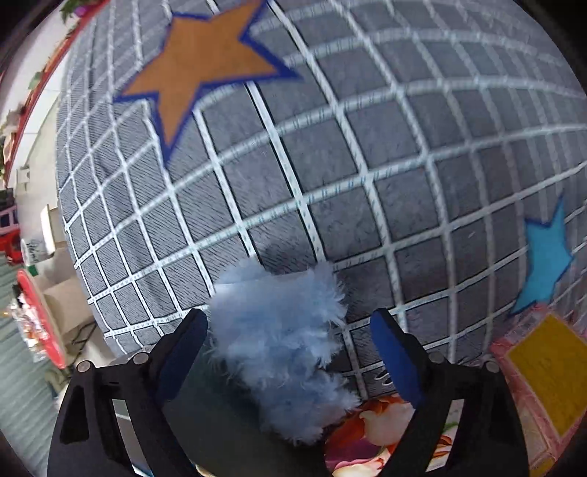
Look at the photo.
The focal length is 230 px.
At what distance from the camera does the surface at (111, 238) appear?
14.7 cm.

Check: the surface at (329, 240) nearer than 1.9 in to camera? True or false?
False.

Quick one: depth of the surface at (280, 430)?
11.9 cm.

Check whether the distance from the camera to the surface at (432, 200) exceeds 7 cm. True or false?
True.

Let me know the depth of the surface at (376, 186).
11.0 cm.

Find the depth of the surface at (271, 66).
10.0 cm.

